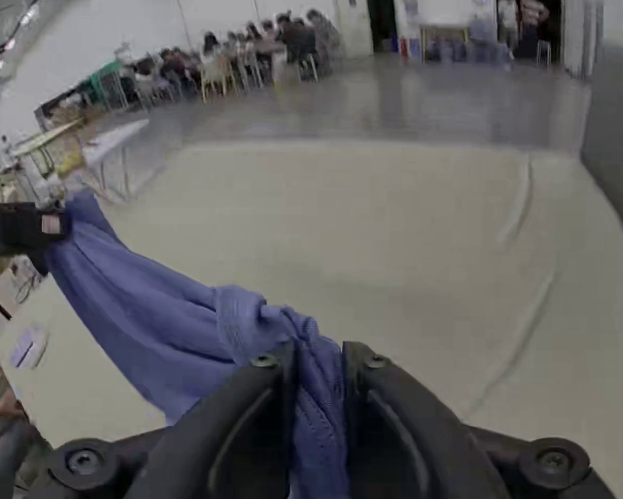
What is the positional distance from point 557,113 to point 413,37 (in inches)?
147.13

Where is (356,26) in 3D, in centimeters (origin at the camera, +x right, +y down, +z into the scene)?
(99.1, -486.0, 527.6)

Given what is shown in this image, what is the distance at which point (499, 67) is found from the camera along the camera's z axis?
416.4 cm

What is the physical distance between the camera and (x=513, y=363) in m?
0.46

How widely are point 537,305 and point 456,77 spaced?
470.0 centimetres

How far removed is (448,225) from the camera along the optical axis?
765 mm

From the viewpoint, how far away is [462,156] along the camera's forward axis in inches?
40.14

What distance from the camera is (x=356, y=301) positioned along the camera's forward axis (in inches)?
25.70

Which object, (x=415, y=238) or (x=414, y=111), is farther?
(x=414, y=111)

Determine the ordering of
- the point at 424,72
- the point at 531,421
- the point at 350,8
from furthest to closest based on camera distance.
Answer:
1. the point at 350,8
2. the point at 424,72
3. the point at 531,421

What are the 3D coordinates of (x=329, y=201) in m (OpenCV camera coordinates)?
(0.059, -0.155, 0.951)

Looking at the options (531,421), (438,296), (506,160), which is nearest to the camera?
(531,421)

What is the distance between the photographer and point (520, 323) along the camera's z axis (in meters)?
0.51

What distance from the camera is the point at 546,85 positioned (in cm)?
330.2

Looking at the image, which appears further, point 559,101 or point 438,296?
point 559,101

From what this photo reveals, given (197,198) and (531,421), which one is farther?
(197,198)

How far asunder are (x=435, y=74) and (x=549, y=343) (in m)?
5.01

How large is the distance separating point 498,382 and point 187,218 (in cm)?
103.8

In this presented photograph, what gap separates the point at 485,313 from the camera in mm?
555

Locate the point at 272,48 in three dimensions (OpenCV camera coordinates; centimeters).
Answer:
(-65.3, -318.2, 401.8)

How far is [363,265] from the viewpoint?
727 millimetres

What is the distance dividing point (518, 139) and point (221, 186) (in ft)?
8.44

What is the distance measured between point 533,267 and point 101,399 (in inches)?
42.19
